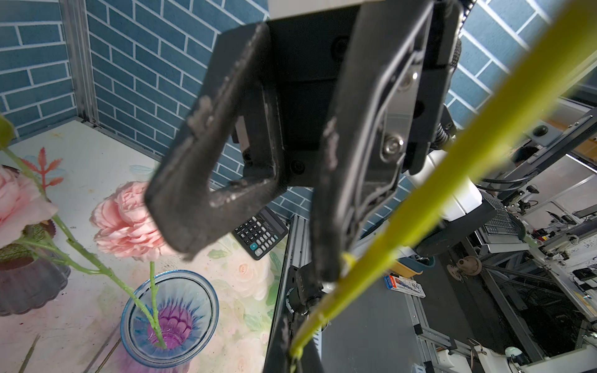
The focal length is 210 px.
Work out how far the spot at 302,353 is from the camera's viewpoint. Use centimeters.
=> 7.2
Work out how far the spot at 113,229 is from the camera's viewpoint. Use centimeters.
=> 17.4
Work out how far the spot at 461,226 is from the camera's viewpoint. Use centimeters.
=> 29.6
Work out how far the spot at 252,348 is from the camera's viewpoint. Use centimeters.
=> 46.3
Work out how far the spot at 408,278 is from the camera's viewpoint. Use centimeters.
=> 86.8
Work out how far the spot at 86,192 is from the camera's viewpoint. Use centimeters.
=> 50.0
